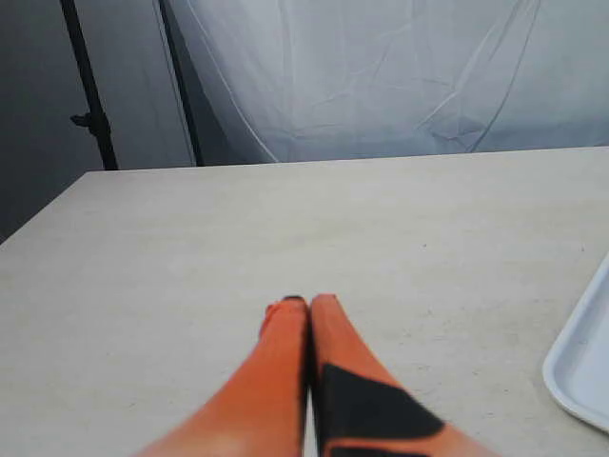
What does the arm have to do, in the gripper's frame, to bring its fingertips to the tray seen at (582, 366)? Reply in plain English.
I'd say 20.4 centimeters to the right, 15.9 centimeters down and 18.4 centimeters forward.
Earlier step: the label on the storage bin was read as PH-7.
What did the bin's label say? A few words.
It said PH-7.
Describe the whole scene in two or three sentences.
A gripper with orange and black fingers reaches over a pale, mostly bare tabletop. Part of a whitish tray is visible at the right edge. Behind the table hangs a pale, wrinkled sheet, with dark poles and a grey panel on the left.
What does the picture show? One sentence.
An orange and black gripper is over a light tabletop, with a pale tray partly in view on the right and a wrinkled sheet behind.
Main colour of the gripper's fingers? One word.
Orange
